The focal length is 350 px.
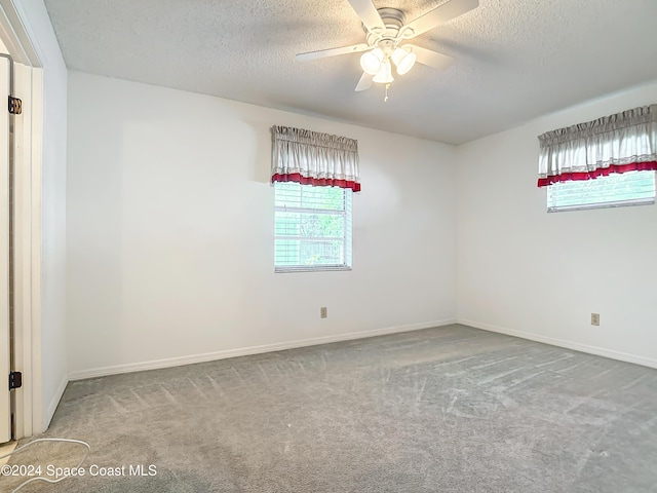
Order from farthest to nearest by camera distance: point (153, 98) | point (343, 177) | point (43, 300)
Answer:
1. point (343, 177)
2. point (153, 98)
3. point (43, 300)

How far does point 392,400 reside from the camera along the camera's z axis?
7.87 ft

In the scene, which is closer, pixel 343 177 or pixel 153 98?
pixel 153 98

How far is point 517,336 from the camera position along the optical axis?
13.5 feet

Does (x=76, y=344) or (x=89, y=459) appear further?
(x=76, y=344)

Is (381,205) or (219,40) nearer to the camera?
(219,40)

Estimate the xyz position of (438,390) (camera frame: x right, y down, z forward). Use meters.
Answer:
(0.81, 1.06, 2.56)

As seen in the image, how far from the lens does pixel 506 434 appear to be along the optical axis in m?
1.96

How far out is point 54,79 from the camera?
232cm

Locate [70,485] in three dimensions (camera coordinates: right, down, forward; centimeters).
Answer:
(-114, 105, 153)

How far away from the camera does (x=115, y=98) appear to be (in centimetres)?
292

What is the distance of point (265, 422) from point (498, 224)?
367cm

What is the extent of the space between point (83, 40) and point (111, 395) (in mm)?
2475

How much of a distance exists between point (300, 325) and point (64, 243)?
86.4 inches

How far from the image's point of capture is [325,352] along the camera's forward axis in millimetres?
3488

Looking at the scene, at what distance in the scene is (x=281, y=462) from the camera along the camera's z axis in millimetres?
1695

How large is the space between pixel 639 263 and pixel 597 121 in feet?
4.56

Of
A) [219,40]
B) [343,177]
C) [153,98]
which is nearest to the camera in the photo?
[219,40]

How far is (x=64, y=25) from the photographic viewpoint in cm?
223

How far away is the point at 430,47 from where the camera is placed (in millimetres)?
2525

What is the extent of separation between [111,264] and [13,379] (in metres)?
1.16

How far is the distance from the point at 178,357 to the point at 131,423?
3.54ft

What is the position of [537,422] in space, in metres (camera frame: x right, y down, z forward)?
(1.26, 1.06, 2.09)
